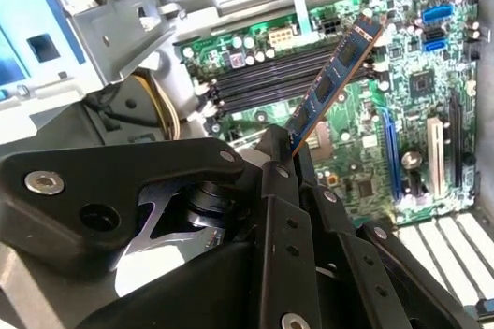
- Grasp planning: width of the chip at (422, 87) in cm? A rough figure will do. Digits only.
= 2
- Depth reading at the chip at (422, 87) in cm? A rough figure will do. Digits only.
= 33
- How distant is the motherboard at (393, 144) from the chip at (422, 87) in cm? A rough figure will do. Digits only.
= 6
